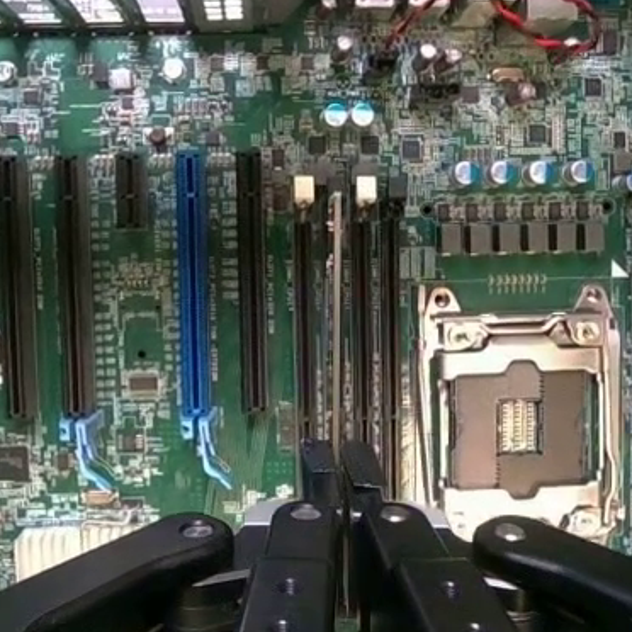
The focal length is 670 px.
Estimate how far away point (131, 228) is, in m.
0.23
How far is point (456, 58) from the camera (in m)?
0.23
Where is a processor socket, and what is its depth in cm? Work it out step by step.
Pixel: (519, 411)
Edges: (436, 415), (618, 413)
Apparent size = √((618 - 436)² + (415 - 413)²) = 182 px
Actual size ≈ 6.9 cm
Distance = focal length × actual size / apparent size = 670 × 6.9 / 182 = 25.4 cm
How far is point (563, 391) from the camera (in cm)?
24.2
